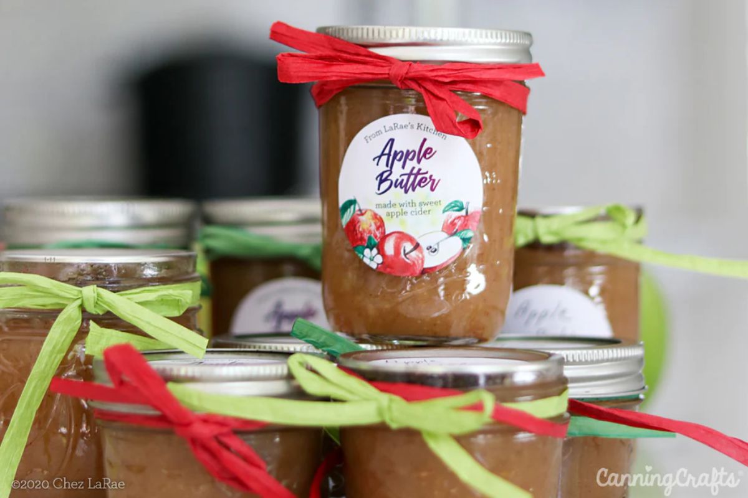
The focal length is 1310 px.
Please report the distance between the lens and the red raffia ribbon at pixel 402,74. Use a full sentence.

The range from the camera to the red raffia ribbon at pixel 402,74 is 43.4 cm.

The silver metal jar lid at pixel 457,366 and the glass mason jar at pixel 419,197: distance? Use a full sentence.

The silver metal jar lid at pixel 457,366 and the glass mason jar at pixel 419,197 are 7.7 cm apart.

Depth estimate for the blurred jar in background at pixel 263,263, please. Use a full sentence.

The z-distance from the camera to the blurred jar in background at pixel 263,263 is 59.3 cm.

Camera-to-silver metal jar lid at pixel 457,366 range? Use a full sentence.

The scene depth at the silver metal jar lid at pixel 457,366 is 39.1 cm.

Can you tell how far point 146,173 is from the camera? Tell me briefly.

In camera coordinates, point 146,173 has a depth of 87.7 cm.

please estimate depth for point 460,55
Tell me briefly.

Point 460,55 appears at a camera distance of 44.5 cm.

